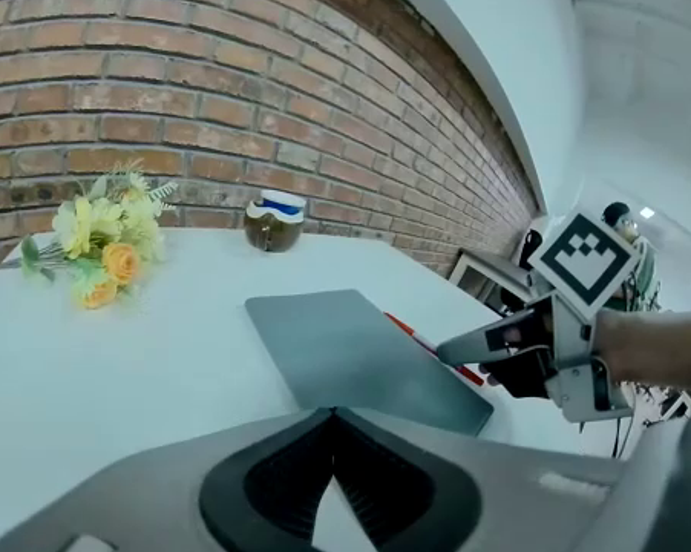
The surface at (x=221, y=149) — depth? About 42 cm
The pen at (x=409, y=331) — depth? About 27 cm
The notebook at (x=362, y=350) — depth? About 21 cm
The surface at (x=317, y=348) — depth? About 20 cm
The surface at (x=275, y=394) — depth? About 15 cm
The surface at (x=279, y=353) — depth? About 18 cm
